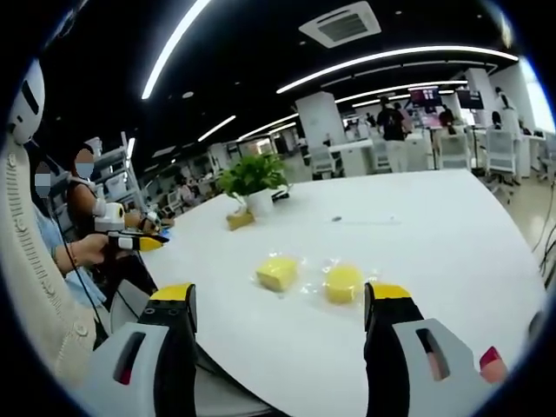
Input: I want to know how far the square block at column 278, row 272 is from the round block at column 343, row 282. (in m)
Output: Somewhere around 0.16 m.
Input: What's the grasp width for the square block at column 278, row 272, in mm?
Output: About 100 mm, judging by the image.
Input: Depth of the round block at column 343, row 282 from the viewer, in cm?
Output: 32 cm from the camera.
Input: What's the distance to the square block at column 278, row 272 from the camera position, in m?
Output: Looks like 0.42 m.
